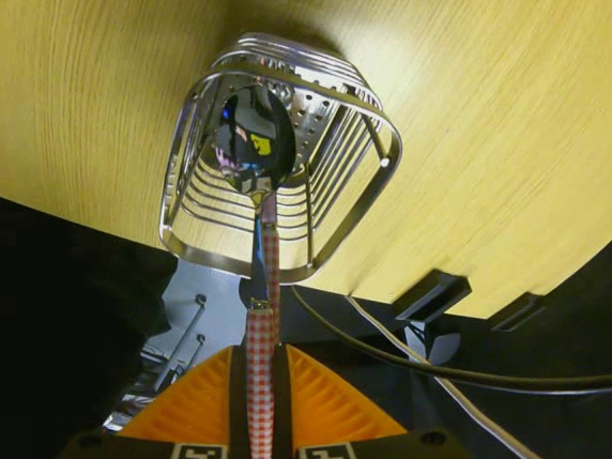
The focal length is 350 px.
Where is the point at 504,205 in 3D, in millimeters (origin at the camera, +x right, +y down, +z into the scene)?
(164, -20, 255)

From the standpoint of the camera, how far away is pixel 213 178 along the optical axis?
0.236m

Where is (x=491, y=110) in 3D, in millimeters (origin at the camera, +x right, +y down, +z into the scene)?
(122, -85, 192)

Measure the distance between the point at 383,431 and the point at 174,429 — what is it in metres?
0.058

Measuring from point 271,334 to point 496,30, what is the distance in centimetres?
22.0

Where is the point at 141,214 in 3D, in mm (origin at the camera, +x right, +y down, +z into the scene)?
(-131, -13, 260)

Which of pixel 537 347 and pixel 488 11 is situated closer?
pixel 488 11

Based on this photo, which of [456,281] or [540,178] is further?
[456,281]

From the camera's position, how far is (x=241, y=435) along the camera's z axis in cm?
7.7

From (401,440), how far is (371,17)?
204 millimetres

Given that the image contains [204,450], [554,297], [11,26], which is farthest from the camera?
[554,297]

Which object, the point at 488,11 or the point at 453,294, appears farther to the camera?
the point at 453,294

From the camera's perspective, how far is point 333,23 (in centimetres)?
15.4

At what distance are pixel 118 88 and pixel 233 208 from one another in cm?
13.0

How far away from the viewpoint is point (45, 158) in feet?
0.698

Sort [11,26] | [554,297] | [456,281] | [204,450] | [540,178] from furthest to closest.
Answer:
1. [554,297]
2. [456,281]
3. [540,178]
4. [11,26]
5. [204,450]

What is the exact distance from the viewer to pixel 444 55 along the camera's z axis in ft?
0.544

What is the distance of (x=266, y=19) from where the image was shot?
0.153 meters

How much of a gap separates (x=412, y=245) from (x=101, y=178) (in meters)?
0.258

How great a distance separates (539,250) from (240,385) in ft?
1.083

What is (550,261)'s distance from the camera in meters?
0.320

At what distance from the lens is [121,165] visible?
222 millimetres

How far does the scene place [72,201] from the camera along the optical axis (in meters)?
0.248
